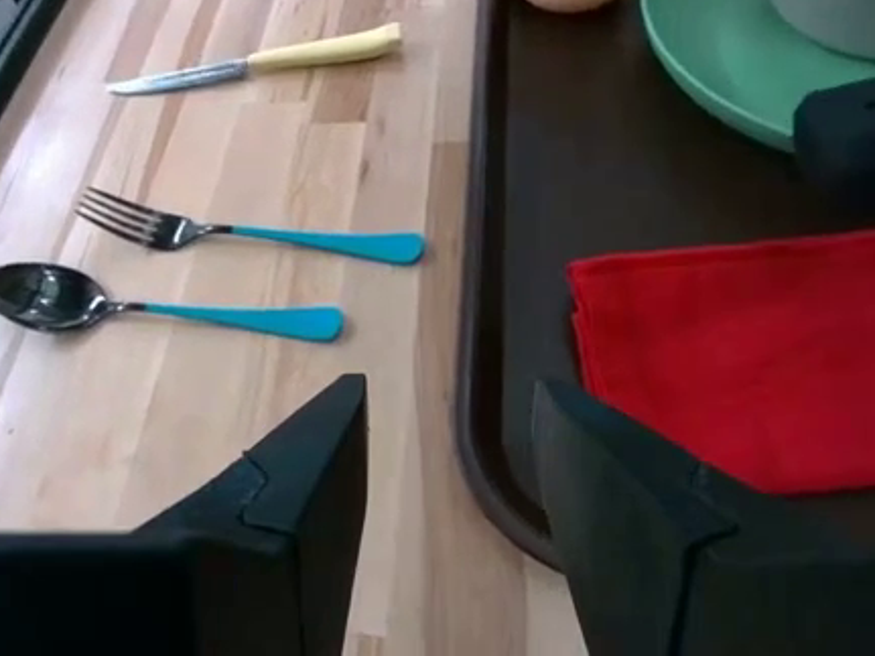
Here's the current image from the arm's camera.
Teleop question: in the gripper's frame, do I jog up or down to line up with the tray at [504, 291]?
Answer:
down
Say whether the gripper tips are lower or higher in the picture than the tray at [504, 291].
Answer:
Lower
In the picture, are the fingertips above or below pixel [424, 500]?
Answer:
Above
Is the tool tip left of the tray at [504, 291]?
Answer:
Yep
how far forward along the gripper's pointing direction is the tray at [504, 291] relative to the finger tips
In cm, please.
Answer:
22.3
